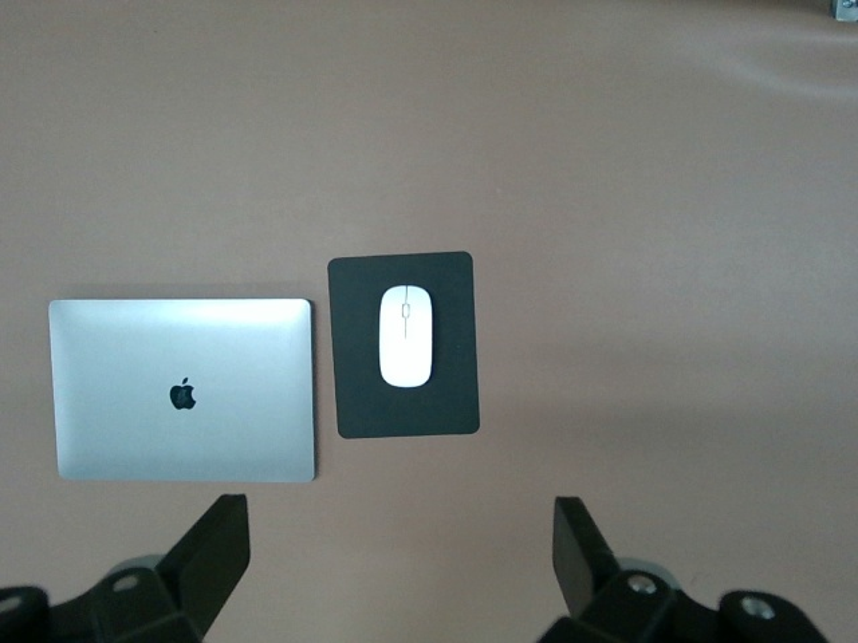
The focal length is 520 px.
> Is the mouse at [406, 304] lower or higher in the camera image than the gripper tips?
higher
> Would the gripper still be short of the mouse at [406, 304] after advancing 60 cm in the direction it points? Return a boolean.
false
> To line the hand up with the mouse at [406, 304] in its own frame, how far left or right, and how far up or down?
left: 1.9 cm and up: 5.1 cm
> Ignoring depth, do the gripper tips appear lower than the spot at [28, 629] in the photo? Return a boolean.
false
